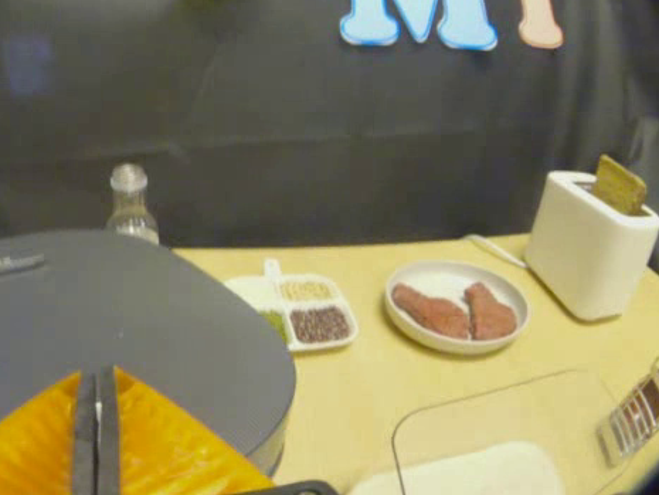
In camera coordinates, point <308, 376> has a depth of 0.460 m.
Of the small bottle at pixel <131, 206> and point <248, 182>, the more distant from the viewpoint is point <248, 182>.
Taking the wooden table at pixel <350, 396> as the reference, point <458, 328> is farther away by 0.103 m.
